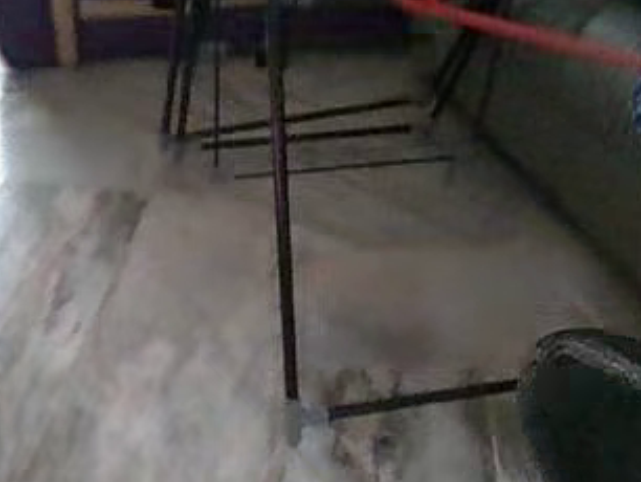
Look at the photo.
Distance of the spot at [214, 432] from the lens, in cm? Depth: 111.1 centimeters.
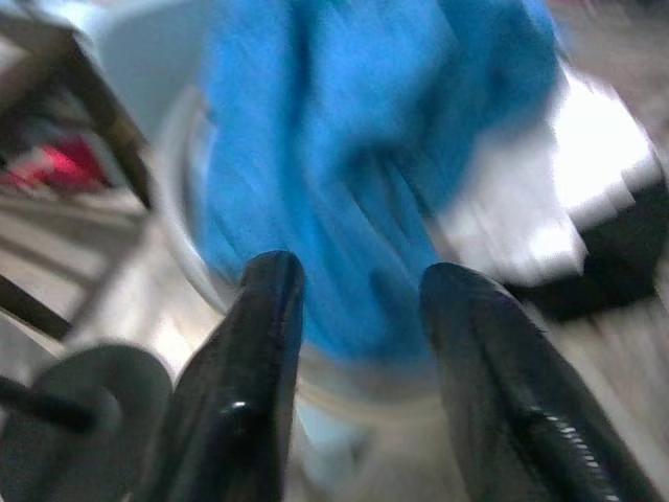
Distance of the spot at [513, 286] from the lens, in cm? Depth: 23.5 centimeters.
